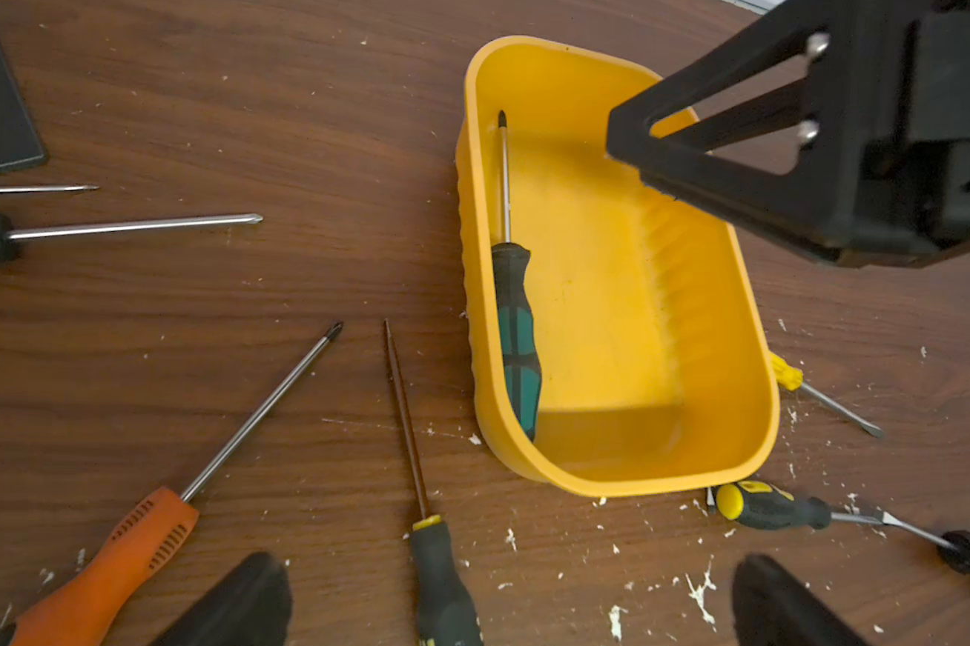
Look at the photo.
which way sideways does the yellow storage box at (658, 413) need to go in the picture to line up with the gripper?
Left.
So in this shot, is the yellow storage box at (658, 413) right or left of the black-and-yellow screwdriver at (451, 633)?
Right.
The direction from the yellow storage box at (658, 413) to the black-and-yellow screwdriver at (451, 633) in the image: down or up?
Down.
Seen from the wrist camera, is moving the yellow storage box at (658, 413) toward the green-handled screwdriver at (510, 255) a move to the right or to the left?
Left.
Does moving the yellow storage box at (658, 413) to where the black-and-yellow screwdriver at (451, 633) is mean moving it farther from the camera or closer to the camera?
Closer.
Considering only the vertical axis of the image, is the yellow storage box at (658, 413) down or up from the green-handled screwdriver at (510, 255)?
Down.
